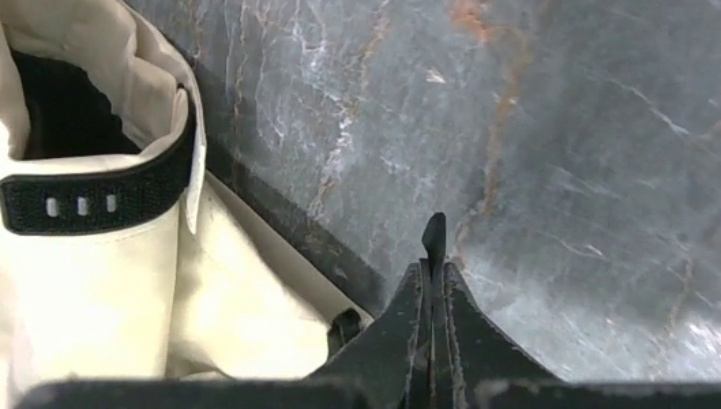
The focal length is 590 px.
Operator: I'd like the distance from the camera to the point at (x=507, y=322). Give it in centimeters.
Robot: That's 16.3 cm.
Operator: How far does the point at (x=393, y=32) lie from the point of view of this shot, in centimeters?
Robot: I'd say 15.7 cm.
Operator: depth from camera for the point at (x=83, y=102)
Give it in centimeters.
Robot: That's 20.9 cm.
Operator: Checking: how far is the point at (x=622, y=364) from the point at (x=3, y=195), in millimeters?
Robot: I'd say 158 mm.
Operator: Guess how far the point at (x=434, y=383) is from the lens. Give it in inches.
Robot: Close to 3.1 in.
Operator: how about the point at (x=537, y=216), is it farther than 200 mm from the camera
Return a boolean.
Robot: false
